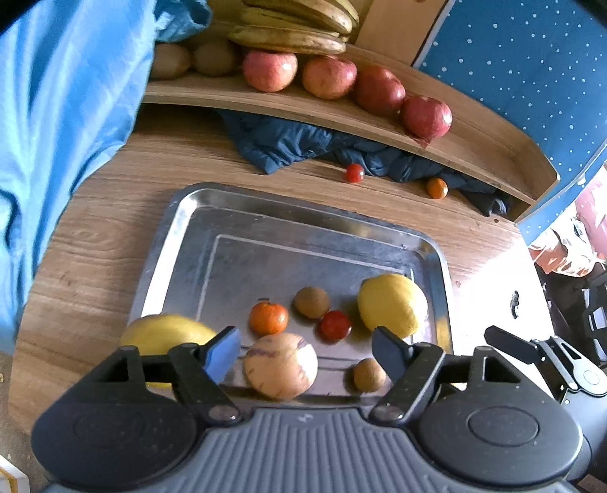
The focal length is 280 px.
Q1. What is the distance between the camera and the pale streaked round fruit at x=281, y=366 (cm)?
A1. 17.4

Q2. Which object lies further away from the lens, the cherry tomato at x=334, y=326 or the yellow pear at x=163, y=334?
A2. cherry tomato

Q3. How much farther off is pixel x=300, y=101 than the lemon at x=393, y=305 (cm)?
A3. 8.4

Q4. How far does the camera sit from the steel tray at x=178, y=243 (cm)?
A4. 23.9

